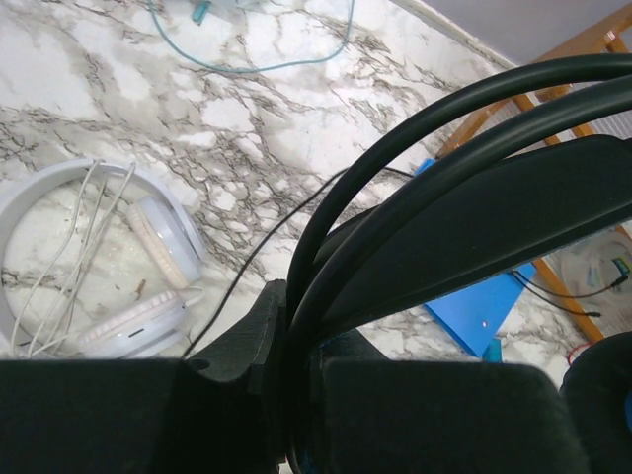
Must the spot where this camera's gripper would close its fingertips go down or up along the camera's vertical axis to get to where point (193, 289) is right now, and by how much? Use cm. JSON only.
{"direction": "down", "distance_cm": 3.2}

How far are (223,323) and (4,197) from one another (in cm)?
22.9

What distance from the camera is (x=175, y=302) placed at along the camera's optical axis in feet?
1.14

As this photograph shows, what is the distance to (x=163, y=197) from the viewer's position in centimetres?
35.1

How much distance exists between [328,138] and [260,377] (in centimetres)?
44.5

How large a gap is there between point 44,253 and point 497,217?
409 millimetres

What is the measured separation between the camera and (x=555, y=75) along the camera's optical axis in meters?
0.09

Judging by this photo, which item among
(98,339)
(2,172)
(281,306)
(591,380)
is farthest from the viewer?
(2,172)

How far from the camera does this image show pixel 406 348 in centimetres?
49.5

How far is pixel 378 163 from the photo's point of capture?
10.0cm

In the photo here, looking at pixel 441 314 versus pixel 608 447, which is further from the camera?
pixel 441 314

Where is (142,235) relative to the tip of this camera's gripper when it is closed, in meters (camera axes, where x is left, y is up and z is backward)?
(0.144, 0.024, -0.180)

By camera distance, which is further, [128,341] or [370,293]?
[128,341]

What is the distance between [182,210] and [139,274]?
97mm

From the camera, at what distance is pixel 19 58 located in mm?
370

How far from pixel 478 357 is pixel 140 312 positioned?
42.7cm

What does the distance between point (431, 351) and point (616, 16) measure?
17.25 inches

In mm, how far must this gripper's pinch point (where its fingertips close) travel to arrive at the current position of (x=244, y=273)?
292

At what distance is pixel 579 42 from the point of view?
437 millimetres

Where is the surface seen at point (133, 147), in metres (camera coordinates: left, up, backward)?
(0.193, 0.098, -0.400)

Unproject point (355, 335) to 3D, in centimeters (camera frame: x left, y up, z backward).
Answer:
(-0.8, -2.2, -9.2)

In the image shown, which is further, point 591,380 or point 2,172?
point 2,172

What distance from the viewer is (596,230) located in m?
0.08

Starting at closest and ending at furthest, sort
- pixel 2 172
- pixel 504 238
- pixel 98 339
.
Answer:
pixel 504 238 < pixel 98 339 < pixel 2 172

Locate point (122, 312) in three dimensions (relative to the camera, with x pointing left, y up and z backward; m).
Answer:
(0.165, -0.059, -0.322)

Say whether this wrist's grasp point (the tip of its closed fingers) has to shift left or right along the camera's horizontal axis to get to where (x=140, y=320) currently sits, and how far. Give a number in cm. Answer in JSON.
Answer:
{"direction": "left", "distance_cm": 14.2}

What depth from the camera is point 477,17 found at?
0.56 m
